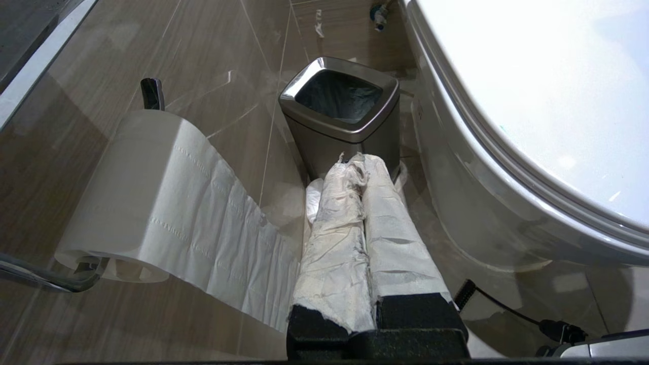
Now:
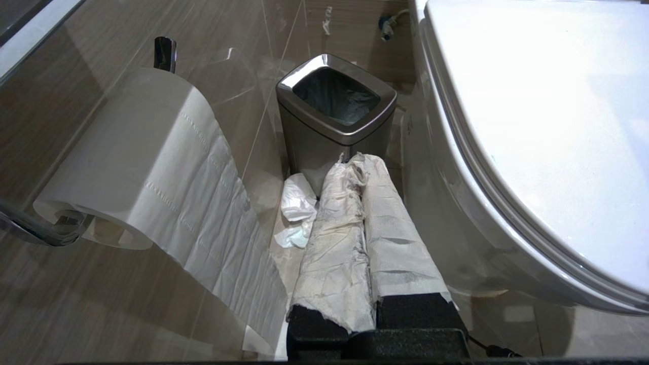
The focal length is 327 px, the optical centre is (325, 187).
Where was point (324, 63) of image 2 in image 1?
[321, 66]
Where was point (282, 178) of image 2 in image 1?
[302, 186]
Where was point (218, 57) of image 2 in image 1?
[217, 82]
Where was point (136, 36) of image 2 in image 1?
[130, 82]
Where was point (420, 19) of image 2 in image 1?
[406, 3]
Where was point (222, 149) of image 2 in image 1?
[224, 172]
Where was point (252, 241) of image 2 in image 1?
[275, 254]
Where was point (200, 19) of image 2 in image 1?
[189, 51]
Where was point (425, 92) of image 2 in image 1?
[426, 76]
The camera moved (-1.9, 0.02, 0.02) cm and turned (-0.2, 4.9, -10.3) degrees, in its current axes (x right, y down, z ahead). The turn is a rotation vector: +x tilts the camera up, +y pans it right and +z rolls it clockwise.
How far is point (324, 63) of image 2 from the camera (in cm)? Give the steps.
In image 1: (321, 66)
Lens distortion: small
Without the rotation = (321, 66) rotated by (0.2, -4.9, 10.3) degrees = (315, 63)
Parallax in x = 315 - 324 = -9 px, too small to triangulate
Depth ~ 73.5 cm
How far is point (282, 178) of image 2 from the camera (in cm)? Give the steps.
In image 1: (302, 186)
Lens distortion: small
Without the rotation = (302, 186) rotated by (0.2, -4.9, 10.3) degrees = (274, 178)
Parallax in x = 274 - 282 = -8 px, too small to triangulate
Depth ~ 88.0 cm
